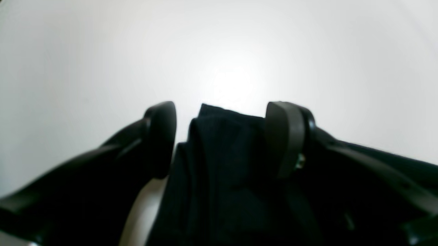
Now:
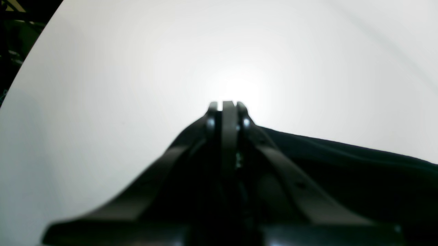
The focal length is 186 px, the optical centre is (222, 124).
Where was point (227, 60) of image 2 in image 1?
[237, 24]
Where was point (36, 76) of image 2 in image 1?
out of view
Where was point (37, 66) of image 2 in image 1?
out of view
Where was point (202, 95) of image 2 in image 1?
[201, 68]
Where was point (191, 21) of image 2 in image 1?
out of view
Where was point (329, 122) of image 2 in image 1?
[361, 118]
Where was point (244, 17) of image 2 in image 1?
out of view
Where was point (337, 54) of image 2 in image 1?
[377, 31]
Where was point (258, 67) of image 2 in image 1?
[277, 39]
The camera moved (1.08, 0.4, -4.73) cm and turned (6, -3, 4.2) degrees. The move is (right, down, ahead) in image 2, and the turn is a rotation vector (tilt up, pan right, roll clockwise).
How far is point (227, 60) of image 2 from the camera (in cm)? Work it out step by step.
Same point in image 1: (237, 24)
Lens distortion: small
With the camera's turn undone = (237, 24) rotated by (-6, 3, -4.2) degrees = (240, 46)
Disparity in y = 46 - 60 = -14 px
Pixels from centre = 46 - 124 = -78 px
Depth = (focal length · move down - pixels from centre · move ahead) / disparity = (186 · 0.4 - (-78) · (-4.73)) / (-14) = (74.4 - 368.94) / (-14) = -294.54 / (-14) = 21.0 cm
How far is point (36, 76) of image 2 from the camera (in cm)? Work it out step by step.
Same point in image 1: out of view, so can't triangulate
Estimated depth ≈ 21.9 cm
